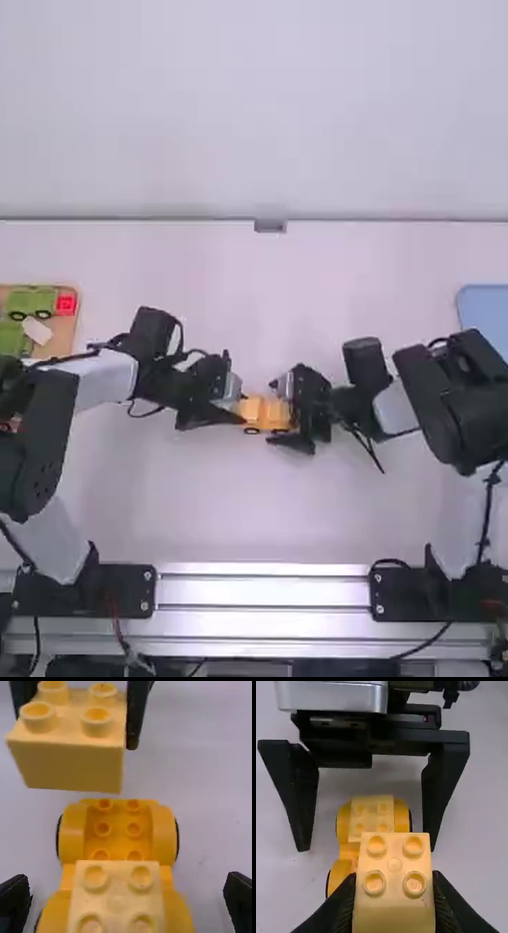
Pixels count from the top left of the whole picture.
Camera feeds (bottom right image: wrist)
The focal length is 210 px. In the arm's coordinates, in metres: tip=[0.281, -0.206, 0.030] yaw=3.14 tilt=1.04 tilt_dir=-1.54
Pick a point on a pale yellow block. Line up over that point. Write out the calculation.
Pale yellow block: pixel (394, 865)
Spot straight below the gripper: (394, 883)
Error right in the picture ~ 0.001 m
Error up in the picture ~ 0.005 m
Picture right, in the arm's axes = (cos(yaw), sin(yaw)) = (cos(3.14), sin(3.14)) = (-1.000, 0.002)
Picture up, in the arm's axes = (-sin(yaw), cos(yaw)) = (-0.002, -1.000)
Move = error right * picture right + error up * picture up = 0.001 * (-1.000, 0.002) + 0.005 * (-0.002, -1.000) = (-0.001, -0.005) m
Goal = tip + move = (0.281, -0.206) + (-0.001, -0.005) = (0.280, -0.211) m
Distance to move = sqrt((-0.001)**2 + (-0.005)**2) = 0.005 m
Lined up already (within 0.02 m)? 0.005 < 0.02, so yes
